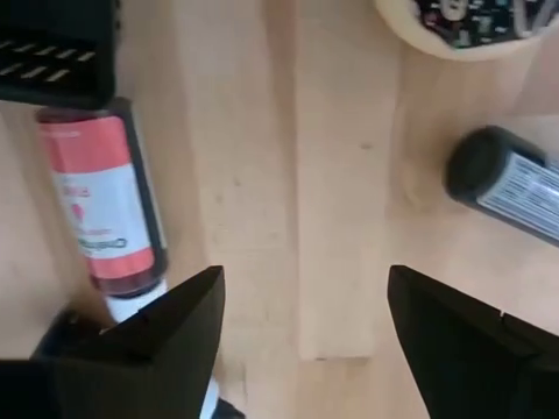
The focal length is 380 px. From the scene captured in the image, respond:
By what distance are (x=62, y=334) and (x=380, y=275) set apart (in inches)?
6.51

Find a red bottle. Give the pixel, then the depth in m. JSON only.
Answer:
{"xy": [98, 198], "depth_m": 0.141}

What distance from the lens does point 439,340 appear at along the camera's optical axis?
0.260 ft

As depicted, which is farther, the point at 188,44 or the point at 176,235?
the point at 176,235

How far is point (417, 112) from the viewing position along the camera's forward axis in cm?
16.5

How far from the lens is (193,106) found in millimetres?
160

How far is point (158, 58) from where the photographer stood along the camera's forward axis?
0.495ft

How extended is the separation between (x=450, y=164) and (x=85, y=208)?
6.08 inches

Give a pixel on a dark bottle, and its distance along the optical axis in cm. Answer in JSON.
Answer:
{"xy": [545, 203], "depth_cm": 15.1}

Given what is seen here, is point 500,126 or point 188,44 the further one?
point 500,126

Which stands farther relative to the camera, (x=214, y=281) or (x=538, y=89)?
(x=538, y=89)

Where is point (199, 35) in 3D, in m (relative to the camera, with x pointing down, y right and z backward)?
(-0.069, -0.031, -0.148)

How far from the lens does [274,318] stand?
0.701 feet

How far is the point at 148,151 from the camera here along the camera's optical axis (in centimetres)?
16.7

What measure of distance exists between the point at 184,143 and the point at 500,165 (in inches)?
5.09

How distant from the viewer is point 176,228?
0.185 meters

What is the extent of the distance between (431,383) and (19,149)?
0.182 metres

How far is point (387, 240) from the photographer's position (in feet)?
0.637

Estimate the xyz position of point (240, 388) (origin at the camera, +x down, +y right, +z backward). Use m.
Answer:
(0.114, -0.025, -0.237)
